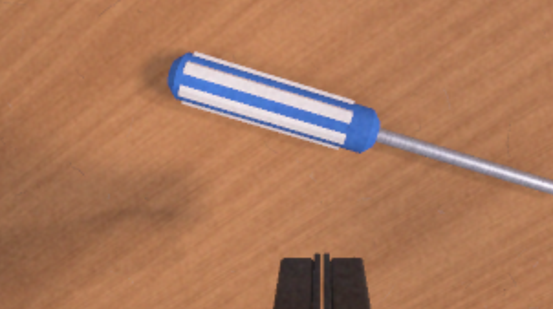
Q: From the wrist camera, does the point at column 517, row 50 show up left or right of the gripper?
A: right
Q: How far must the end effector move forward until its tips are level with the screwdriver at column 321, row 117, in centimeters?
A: around 3.5 centimeters
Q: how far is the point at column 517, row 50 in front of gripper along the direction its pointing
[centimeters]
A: around 4.9 centimeters
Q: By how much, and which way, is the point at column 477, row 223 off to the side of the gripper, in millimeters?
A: right 59 millimeters
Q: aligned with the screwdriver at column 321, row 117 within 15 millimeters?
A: no
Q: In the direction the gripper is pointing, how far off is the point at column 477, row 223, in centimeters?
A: around 5.0 centimeters
